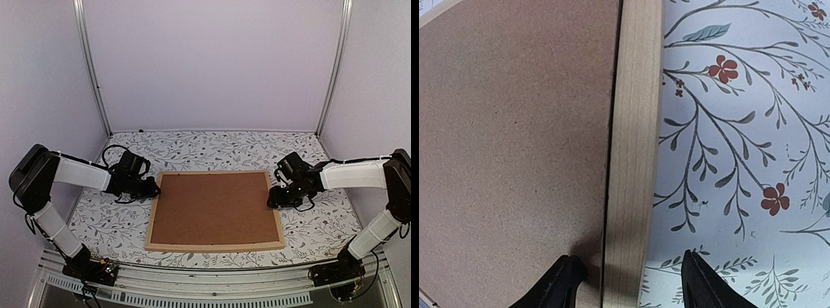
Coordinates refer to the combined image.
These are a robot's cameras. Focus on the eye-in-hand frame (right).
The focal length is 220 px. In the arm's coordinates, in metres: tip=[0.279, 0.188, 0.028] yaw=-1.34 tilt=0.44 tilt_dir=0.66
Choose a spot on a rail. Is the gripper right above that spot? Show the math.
Rail: pixel (634, 141)
Going straight down, the gripper lands at: (629, 263)
Offset right in the picture ≈ 0.003 m
Offset up in the picture ≈ 0.058 m
Picture right, in the arm's axes = (cos(yaw), sin(yaw)) = (cos(-1.34), sin(-1.34)) = (0.229, -0.973)
Picture up, in the arm's axes = (-sin(yaw), cos(yaw)) = (0.973, 0.229)
Move = offset right · picture right + offset up · picture up = 0.003 · (0.229, -0.973) + 0.058 · (0.973, 0.229) = (0.057, 0.010) m
Goal = tip + move = (0.279, 0.188) + (0.057, 0.010) = (0.336, 0.198) m
Length of the move = √(0.057² + 0.010²) = 0.058 m
Lined up (within 0.02 m)? 0.058 ≥ 0.02, so no
